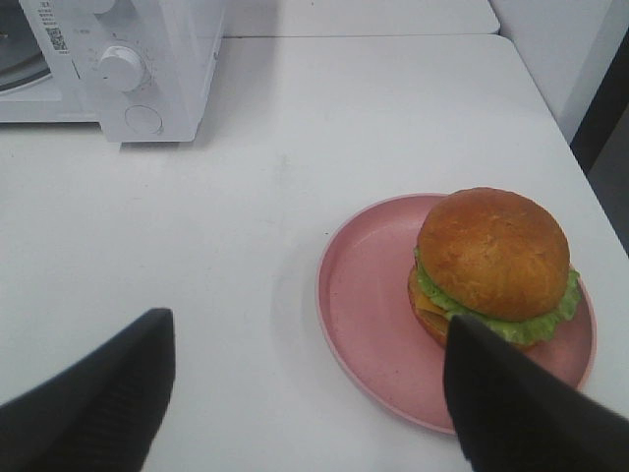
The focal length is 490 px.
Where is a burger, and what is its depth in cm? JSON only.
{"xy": [492, 255], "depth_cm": 32.0}
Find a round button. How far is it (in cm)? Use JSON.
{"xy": [121, 64], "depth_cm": 42.9}
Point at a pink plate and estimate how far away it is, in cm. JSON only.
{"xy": [376, 338], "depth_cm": 37.6}
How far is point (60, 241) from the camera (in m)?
0.45
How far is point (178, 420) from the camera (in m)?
0.35
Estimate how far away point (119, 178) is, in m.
0.51
